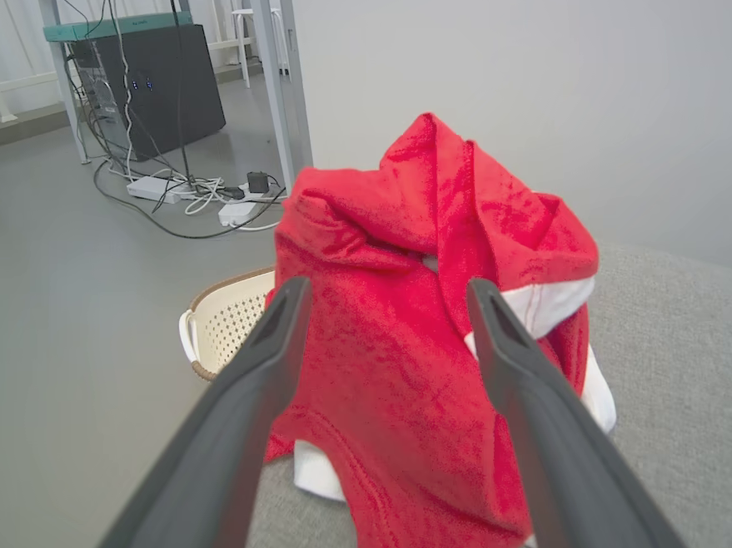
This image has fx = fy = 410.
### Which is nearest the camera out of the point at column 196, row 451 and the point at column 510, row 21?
the point at column 196, row 451

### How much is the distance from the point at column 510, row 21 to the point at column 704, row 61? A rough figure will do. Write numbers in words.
twenty-five centimetres

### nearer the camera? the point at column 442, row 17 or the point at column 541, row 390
the point at column 541, row 390

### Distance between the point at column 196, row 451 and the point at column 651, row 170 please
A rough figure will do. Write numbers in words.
sixty-five centimetres

